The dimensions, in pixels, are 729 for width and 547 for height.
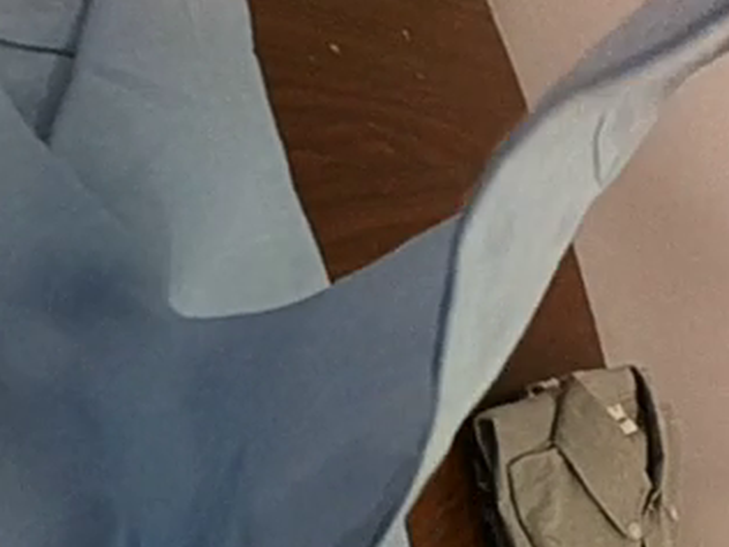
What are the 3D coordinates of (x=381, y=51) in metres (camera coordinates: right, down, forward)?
(0.014, -0.156, 0.537)

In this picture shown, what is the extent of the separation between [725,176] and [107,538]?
26.43 inches

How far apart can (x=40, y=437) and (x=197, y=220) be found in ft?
0.402

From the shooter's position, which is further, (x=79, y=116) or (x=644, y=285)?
(x=644, y=285)

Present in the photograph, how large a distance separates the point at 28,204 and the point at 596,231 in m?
0.639

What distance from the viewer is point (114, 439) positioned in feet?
0.825

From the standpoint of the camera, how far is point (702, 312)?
73.0 cm

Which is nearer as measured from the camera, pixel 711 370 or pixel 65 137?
pixel 65 137

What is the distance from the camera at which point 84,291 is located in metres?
0.263

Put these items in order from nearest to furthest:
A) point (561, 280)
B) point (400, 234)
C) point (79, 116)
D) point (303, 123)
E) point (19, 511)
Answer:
1. point (19, 511)
2. point (79, 116)
3. point (303, 123)
4. point (400, 234)
5. point (561, 280)

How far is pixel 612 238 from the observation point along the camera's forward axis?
0.777 m

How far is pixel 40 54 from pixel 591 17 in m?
0.639

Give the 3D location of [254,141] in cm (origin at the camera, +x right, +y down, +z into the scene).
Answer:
(-5.4, -6.6, 38.4)

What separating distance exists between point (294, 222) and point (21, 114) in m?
0.155

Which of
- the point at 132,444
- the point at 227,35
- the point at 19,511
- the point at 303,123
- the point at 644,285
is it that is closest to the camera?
the point at 19,511

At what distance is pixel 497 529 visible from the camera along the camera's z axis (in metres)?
0.460

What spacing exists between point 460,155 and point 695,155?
0.288m

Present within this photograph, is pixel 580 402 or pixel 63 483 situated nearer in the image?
pixel 63 483

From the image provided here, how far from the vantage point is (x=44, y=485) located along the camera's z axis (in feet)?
0.757

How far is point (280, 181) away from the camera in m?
0.393

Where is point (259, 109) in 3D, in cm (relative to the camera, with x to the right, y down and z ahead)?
(-5.3, -8.6, 39.9)

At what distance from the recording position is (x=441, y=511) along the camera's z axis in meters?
0.431

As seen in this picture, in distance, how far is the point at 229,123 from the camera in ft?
1.209
